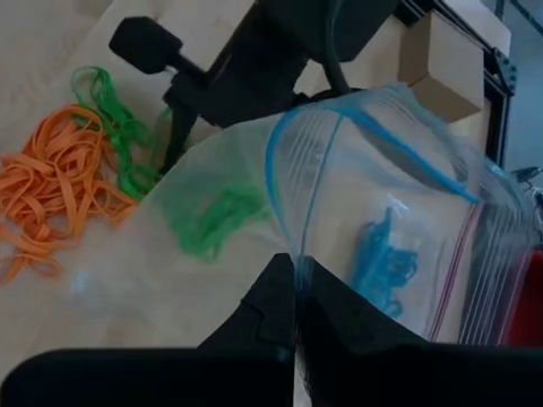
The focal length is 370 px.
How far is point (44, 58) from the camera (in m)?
0.30
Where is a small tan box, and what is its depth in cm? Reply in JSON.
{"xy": [440, 57], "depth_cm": 46.7}
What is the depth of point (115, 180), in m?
0.30
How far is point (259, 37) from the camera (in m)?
0.23
